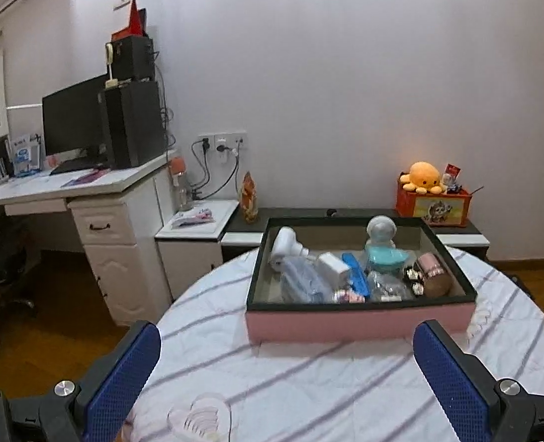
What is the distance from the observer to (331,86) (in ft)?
4.25

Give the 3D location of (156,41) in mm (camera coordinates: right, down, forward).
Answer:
(-589, -911, 1279)

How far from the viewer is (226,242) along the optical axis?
1.26 m

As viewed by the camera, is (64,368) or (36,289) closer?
(64,368)

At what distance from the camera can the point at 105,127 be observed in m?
1.14

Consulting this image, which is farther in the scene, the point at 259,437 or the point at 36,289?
the point at 36,289

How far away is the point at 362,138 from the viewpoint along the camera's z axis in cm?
137.6

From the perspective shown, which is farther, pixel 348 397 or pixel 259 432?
pixel 348 397

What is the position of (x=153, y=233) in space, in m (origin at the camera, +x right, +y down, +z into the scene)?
(-0.516, 0.051, 1.266)

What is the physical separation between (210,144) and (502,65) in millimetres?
1579

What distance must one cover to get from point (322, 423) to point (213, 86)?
1435 mm

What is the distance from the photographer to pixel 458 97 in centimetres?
121.2

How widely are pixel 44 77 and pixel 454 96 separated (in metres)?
2.37

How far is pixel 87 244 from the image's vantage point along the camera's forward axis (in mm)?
1149

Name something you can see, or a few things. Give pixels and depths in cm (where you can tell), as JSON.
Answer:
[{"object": "white desk", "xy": [58, 198], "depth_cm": 107.1}, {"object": "clear pouch", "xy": [302, 280]}, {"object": "tall black speaker", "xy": [134, 121], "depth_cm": 116.4}, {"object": "black monitor", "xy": [73, 118], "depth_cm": 131.2}, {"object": "white charger block", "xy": [332, 268], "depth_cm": 41.2}, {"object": "teal round case", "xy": [385, 257], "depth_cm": 43.6}]

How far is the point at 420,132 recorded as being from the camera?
1.32 m

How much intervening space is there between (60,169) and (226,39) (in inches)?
43.83

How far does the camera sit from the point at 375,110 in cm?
131.2
